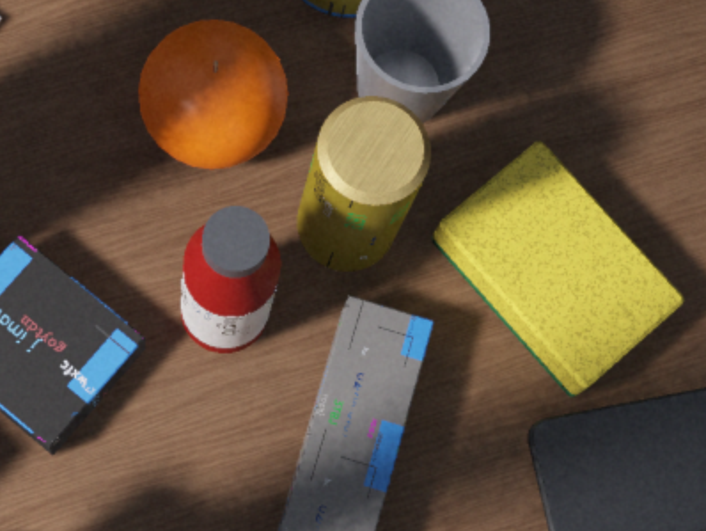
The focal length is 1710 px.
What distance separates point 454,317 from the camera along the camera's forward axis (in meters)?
0.910

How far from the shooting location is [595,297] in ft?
2.911

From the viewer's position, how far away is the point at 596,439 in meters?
0.893

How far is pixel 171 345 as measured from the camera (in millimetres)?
889

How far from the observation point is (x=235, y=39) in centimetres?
86.4

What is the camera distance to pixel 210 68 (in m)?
0.854

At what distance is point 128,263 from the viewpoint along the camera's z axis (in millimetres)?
898

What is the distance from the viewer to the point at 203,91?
85.2cm

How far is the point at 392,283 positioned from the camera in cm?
91.1
